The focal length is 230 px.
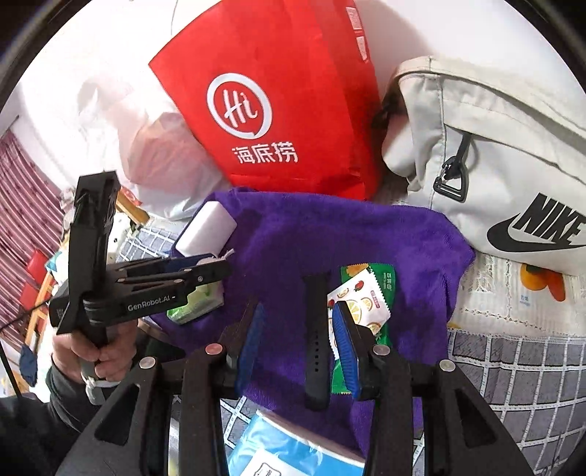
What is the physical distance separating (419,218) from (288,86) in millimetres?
171

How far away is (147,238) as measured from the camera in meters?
0.407

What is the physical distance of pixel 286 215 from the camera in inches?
11.27

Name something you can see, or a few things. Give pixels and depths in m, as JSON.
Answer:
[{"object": "black strap", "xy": [317, 328], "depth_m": 0.202}]

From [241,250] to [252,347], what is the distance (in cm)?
21.3

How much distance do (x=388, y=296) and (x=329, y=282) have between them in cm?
6.2

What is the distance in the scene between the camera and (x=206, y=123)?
239mm

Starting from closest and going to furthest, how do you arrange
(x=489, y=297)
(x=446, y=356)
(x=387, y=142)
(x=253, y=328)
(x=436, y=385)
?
(x=436, y=385), (x=253, y=328), (x=446, y=356), (x=489, y=297), (x=387, y=142)

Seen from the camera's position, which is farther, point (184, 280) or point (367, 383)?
point (184, 280)

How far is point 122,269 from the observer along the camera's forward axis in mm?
169

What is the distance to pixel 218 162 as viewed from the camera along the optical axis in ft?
1.004

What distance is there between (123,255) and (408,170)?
22.24 inches

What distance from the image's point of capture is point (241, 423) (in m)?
0.168

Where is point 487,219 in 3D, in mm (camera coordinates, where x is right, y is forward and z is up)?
(171, 149, 27)

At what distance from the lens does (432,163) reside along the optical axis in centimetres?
17.1

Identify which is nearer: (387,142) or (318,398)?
(318,398)

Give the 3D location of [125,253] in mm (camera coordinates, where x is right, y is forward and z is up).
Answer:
(-396, 411, -10)

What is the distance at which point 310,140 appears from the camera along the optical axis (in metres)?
0.204
